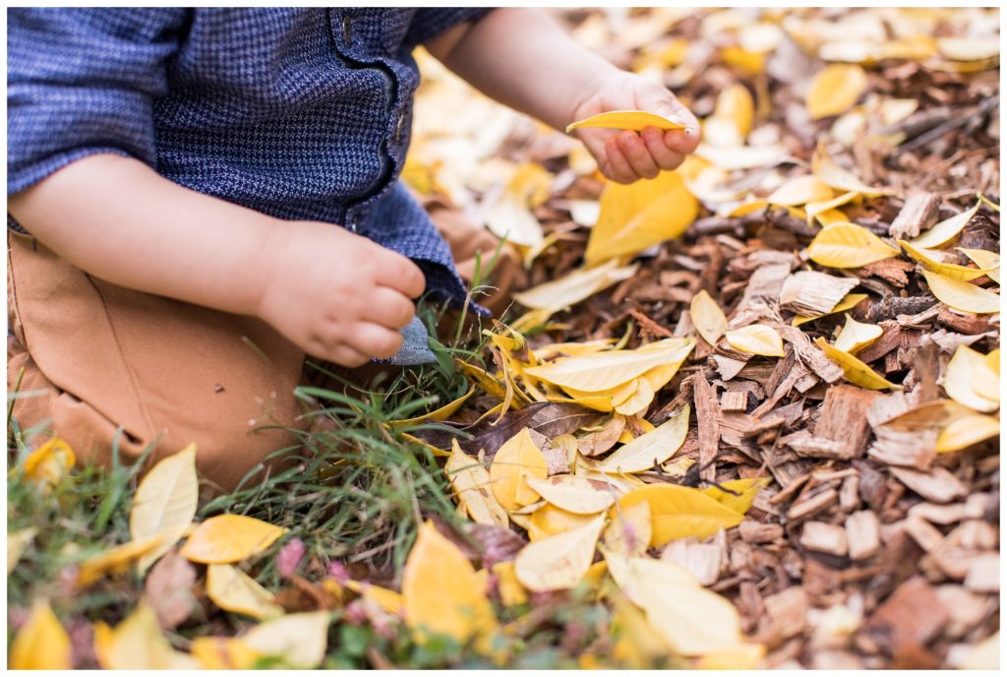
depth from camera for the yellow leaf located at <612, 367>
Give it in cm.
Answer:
74.2
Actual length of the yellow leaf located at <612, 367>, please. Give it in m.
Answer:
0.092
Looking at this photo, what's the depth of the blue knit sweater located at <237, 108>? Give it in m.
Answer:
0.715
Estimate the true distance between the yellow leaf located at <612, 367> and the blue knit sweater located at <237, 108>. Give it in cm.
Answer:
24.5
